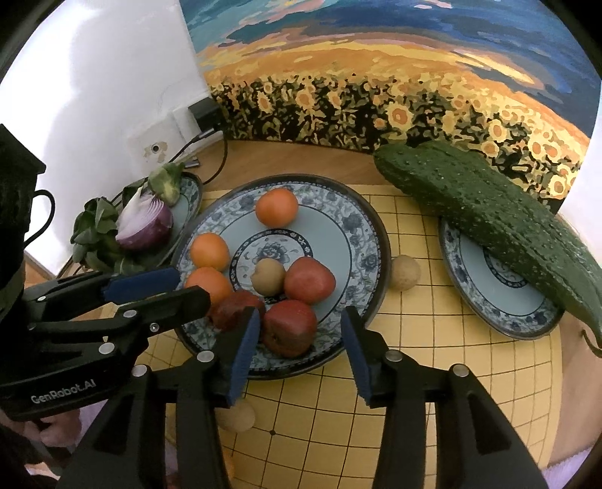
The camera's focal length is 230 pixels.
Measured from the camera, the spot at (359, 141) is 9.6 inches away.
Measured from the camera, the spot at (397, 144) is 6.4 inches away.
Measured from the camera, the spot at (417, 196) is 6.1 inches away.
Measured from the camera, the spot at (377, 290) is 5.4 inches away.
Measured from the camera, the spot at (161, 235) is 7.2 inches away.
Measured from the camera, the spot at (349, 265) is 6.4 inches away.
The distance between the lens and the spot at (217, 240) is 6.7 inches.
The direct distance between the spot at (417, 196) and the spot at (161, 235) works out to 8.6 inches.
